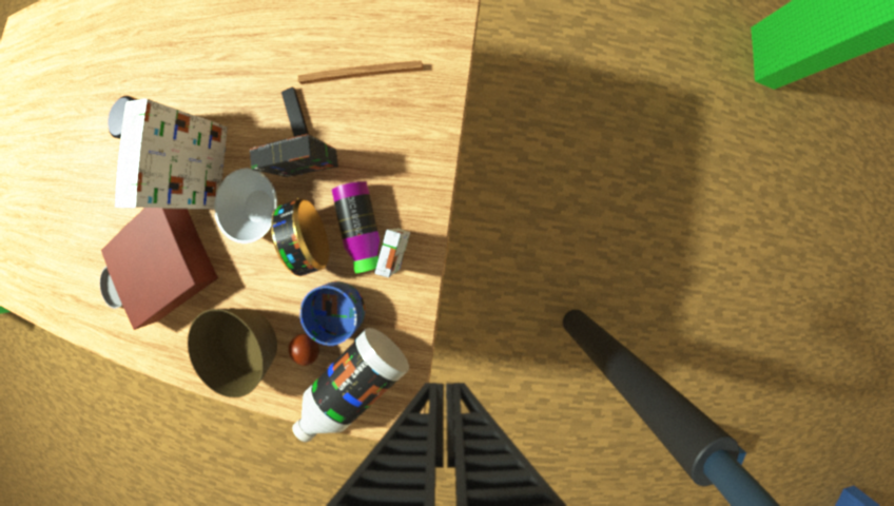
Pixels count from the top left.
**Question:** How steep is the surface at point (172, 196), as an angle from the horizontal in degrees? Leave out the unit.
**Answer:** 90

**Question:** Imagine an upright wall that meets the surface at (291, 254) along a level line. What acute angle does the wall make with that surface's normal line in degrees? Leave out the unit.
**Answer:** 24

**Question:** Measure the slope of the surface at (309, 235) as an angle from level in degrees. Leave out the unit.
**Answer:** 90

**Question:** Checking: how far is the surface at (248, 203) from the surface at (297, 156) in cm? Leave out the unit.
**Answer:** 15

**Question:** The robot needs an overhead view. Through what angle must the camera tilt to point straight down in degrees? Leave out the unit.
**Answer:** 5

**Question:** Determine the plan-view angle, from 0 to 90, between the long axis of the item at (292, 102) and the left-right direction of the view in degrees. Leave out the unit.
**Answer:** 70

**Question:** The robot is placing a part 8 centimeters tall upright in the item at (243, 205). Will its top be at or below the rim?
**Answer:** No

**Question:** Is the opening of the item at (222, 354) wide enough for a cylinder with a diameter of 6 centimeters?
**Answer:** Yes

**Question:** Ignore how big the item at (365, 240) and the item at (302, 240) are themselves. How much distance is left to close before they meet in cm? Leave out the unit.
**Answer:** 2

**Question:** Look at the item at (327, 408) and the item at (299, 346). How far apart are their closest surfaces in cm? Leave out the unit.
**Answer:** 2

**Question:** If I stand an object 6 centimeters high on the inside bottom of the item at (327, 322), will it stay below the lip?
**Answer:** No

